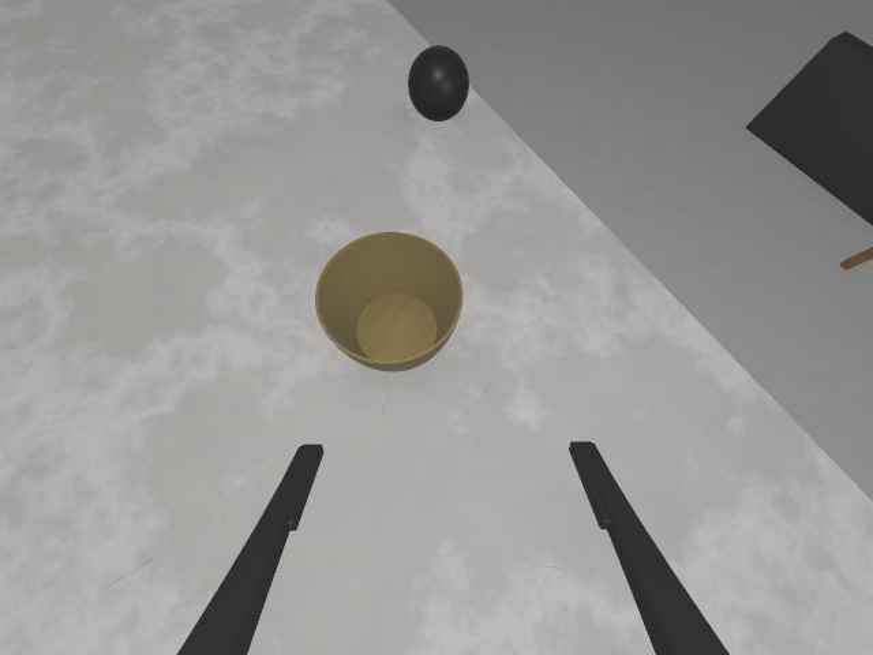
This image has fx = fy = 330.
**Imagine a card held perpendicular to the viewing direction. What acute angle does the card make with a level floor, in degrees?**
22

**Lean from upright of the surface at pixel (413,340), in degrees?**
90

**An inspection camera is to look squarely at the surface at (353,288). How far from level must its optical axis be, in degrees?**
13

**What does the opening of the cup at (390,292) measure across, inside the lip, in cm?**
9.0

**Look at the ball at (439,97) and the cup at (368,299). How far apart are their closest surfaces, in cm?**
18.3

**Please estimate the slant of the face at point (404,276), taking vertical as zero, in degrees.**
15

